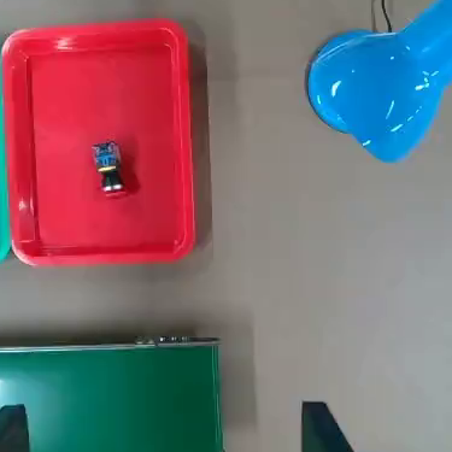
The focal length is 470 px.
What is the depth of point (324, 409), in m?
0.129
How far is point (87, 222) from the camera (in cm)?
68.1
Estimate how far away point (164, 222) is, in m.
0.671
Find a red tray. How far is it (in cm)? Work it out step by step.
Position in the image: (87, 86)
Edge pixels: (94, 25), (103, 262)
Span in pixels = sqrt((103 - 94)**2 + (262 - 25)**2) = 237 px
Physical span ~ 32.7 cm
Depth = focal length * physical span / span in pixels = 470 * 32.7 / 237 = 64.8 cm
